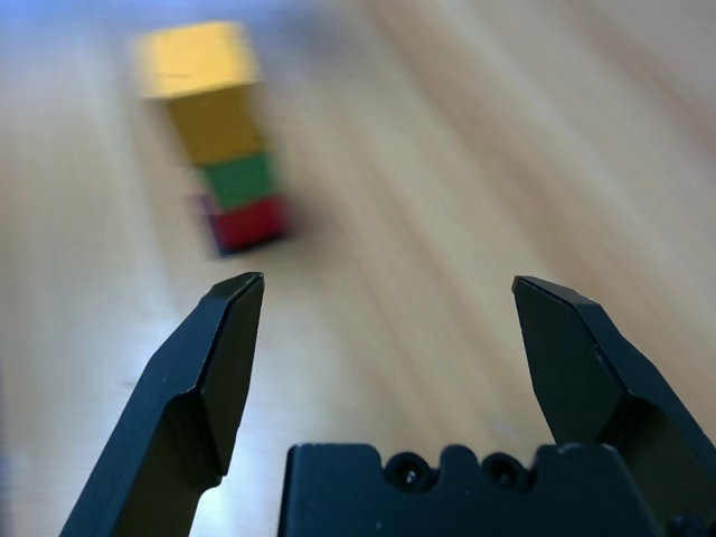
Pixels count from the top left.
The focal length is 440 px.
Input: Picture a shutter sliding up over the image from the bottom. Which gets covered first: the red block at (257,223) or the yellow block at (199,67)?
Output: The red block.
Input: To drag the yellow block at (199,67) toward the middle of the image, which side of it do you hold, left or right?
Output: Right.
